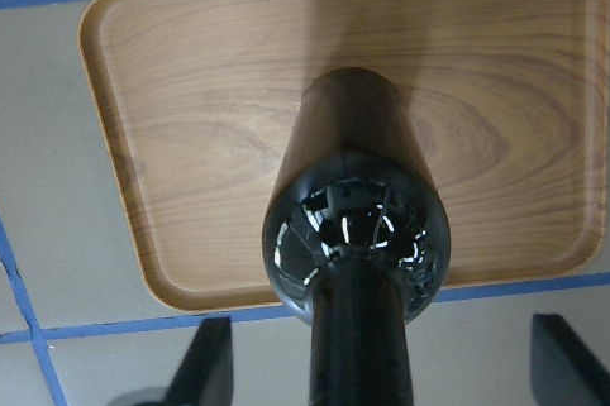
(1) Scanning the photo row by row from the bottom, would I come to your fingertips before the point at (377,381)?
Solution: No.
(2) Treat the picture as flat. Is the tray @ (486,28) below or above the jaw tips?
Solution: Above.
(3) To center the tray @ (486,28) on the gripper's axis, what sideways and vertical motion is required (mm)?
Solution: Right 76 millimetres and up 95 millimetres.
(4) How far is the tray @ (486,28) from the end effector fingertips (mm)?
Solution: 234 millimetres.
